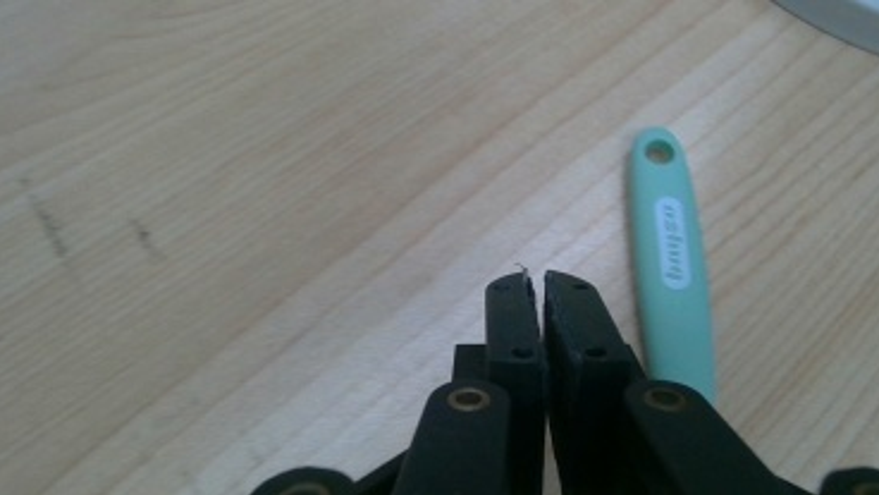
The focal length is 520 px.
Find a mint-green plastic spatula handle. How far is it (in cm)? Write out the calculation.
Pixel: (674, 300)
Edges: (635, 270), (704, 262)
Size in pixels = sqrt((704 - 635)^2 + (270 - 262)^2) = 69 px
Actual size: about 1.6 cm
Depth = focal length * actual size / size in pixels = 520 * 1.6 / 69 = 12.1 cm
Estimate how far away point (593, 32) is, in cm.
15.2
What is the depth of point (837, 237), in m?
0.13
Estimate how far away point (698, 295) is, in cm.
12.4
